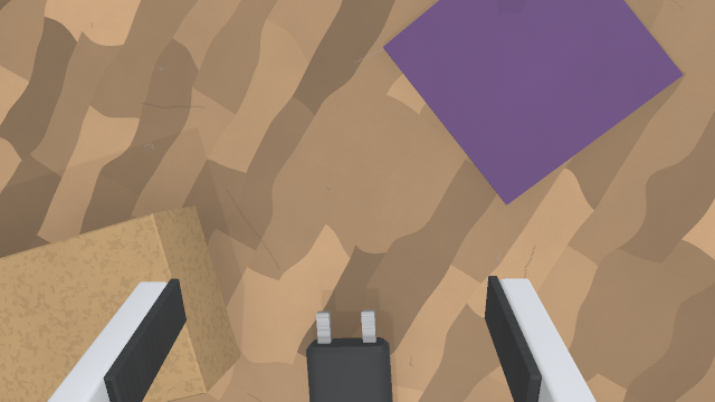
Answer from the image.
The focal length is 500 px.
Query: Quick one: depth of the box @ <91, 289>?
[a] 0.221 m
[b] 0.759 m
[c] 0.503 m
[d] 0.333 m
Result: a
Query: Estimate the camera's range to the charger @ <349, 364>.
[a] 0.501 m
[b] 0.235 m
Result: b
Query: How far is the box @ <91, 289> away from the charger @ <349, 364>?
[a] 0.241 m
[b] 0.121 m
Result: b
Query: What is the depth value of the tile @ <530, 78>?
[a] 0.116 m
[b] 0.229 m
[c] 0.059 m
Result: b
